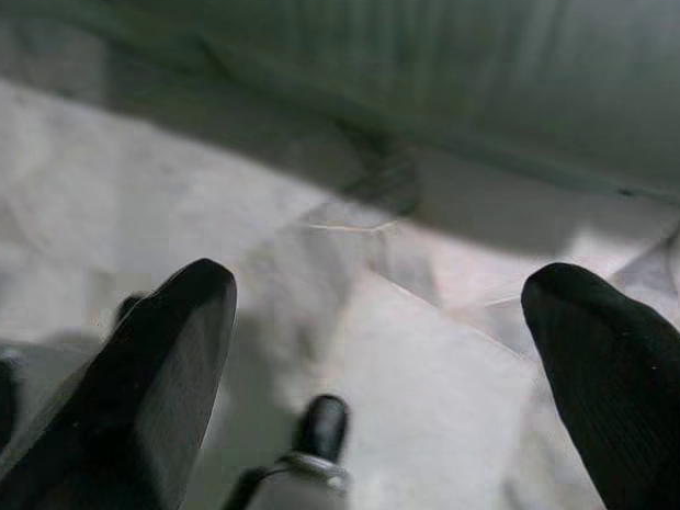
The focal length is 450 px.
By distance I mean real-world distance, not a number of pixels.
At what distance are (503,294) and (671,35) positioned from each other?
0.469 m

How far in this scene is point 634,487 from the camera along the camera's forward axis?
6.7cm

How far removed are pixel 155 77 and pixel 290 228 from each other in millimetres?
407

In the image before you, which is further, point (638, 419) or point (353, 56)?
point (353, 56)

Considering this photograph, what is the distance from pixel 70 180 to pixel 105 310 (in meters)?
0.250

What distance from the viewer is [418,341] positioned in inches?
26.09

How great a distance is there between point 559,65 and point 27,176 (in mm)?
850

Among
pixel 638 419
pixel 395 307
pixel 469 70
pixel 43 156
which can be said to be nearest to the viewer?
pixel 638 419

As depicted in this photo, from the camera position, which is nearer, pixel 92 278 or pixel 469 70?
pixel 469 70

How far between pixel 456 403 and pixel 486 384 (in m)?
0.051

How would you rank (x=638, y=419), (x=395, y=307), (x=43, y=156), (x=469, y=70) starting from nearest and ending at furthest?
1. (x=638, y=419)
2. (x=469, y=70)
3. (x=395, y=307)
4. (x=43, y=156)

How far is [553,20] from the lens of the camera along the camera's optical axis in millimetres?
244

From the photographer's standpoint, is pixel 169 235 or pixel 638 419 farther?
pixel 169 235

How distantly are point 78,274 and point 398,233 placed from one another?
0.491m

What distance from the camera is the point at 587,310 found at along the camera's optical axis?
78mm

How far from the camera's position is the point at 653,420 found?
6.2cm

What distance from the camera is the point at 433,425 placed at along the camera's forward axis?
654 millimetres

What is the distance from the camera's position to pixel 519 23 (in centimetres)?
24.9

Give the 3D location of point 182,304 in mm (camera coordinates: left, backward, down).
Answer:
(27, -78, 9)

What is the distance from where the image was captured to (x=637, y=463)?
6.6 centimetres

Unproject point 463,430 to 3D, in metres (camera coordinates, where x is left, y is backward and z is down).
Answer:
(-0.180, -0.653, 0.256)

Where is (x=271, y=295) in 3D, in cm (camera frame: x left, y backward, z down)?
(10.2, -67.1, 6.1)

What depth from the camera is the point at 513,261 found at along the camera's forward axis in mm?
670
